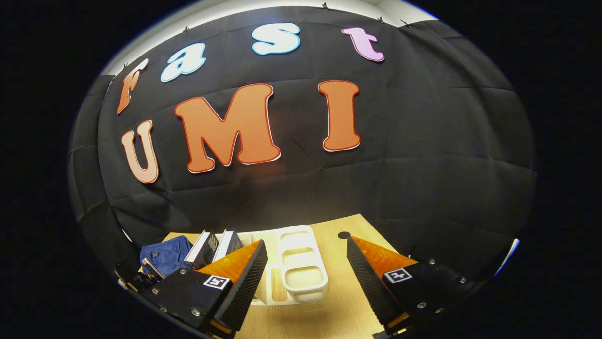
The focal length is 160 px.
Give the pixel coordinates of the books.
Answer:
(213,246)

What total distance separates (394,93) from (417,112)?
180 millimetres

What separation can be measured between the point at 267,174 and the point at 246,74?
43.6 cm

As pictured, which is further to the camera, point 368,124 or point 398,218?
point 398,218

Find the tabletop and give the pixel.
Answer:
(328, 317)

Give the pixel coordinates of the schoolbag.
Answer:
[167,255]

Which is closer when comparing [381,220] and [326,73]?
[326,73]

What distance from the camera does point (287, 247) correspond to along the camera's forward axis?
0.376 m

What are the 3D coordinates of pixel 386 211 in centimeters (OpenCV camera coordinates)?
(49.2, 26.9, 79.3)

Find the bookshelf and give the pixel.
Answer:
(301, 267)

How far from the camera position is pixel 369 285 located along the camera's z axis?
68 millimetres

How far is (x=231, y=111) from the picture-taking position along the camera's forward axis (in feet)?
1.554

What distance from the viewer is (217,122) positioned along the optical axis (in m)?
0.472

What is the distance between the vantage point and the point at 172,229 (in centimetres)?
60.8

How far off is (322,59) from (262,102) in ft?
1.089

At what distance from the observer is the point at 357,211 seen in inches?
29.86

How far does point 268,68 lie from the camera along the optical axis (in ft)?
1.515

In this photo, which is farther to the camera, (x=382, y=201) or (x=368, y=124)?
(x=382, y=201)

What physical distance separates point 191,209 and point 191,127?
1.347 feet

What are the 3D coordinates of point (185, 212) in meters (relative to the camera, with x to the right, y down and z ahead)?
(-0.545, 0.227, 0.575)

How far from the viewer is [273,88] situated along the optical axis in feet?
1.600
